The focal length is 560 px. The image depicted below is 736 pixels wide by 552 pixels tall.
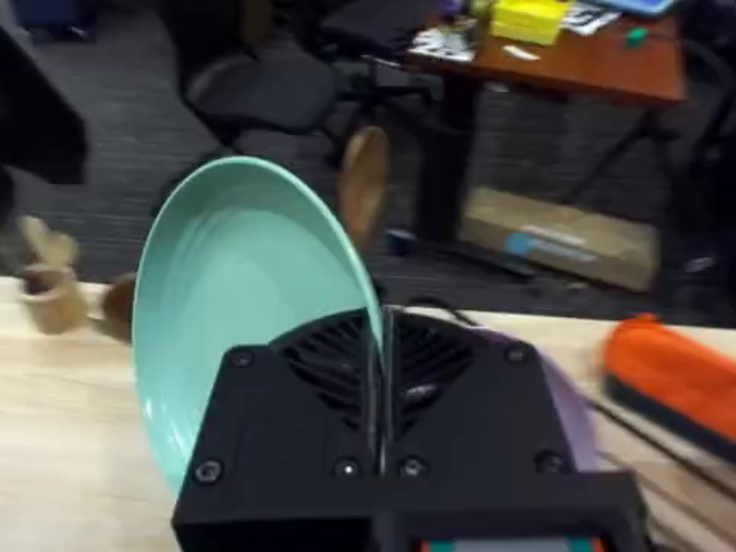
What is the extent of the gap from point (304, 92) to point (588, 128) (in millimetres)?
1640

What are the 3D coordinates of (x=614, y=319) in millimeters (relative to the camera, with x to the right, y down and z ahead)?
(872, 155, 1980)

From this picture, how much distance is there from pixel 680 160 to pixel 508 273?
1.296 metres

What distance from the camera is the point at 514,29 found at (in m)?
1.520

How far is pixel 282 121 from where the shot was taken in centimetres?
186.8

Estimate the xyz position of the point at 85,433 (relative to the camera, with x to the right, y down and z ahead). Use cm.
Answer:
(-27.8, 15.5, 55.7)

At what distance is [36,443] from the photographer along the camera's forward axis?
547 mm

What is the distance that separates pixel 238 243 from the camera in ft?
0.781

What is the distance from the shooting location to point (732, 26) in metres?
3.336

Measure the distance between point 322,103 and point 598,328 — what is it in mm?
1510

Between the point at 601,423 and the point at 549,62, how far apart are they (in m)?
1.158

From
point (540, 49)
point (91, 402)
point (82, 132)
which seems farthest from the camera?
point (82, 132)

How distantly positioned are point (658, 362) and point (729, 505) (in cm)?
14.4

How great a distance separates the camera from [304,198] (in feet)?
0.702

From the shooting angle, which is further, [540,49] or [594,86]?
[540,49]

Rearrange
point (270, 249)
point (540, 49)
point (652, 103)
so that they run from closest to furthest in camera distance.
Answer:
point (270, 249)
point (652, 103)
point (540, 49)

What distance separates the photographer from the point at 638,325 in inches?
22.71

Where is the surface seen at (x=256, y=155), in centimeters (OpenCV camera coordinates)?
(-51.0, -55.4, 257.3)

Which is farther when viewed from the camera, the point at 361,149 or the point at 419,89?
the point at 419,89

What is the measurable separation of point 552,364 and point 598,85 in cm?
118.3

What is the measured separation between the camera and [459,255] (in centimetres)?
209.6

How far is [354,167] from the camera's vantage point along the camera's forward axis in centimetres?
52.4

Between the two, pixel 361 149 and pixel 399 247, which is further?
pixel 399 247
